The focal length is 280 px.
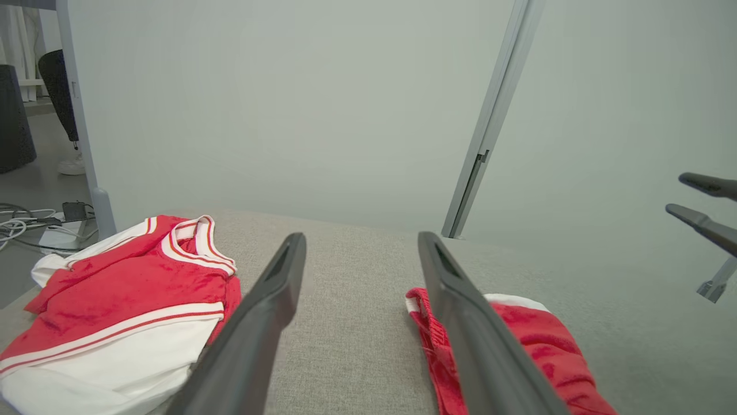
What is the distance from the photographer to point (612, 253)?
34.51 inches

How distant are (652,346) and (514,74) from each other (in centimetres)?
59.0

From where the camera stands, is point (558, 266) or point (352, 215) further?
point (352, 215)

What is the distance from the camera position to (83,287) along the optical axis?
0.809ft

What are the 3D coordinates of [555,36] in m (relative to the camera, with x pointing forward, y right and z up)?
(0.640, 0.431, 0.373)

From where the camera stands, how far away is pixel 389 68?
2.150 ft

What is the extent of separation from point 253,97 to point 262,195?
24.6 centimetres

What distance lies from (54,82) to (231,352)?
162.0cm

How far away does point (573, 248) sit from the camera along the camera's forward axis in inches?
34.32

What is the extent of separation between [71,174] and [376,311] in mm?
1713

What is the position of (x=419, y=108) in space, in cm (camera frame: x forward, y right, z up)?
(69.3, 12.6, 22.0)

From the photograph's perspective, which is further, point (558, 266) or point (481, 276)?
point (558, 266)

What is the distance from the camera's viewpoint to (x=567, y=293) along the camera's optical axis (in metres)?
0.400

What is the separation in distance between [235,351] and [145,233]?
417 millimetres

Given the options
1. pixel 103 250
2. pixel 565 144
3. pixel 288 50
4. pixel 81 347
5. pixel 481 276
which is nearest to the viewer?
pixel 81 347

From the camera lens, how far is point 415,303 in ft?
0.965

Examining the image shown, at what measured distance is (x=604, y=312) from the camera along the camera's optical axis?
37.1cm

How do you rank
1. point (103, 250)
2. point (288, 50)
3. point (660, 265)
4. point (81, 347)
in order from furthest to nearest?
1. point (660, 265)
2. point (288, 50)
3. point (103, 250)
4. point (81, 347)

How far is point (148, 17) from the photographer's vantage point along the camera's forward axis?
0.582 meters

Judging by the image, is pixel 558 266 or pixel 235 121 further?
pixel 235 121

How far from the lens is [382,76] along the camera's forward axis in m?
0.661

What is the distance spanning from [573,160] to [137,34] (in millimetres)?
1089

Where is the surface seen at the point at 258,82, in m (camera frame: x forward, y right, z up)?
(0.651, -0.248, 0.267)
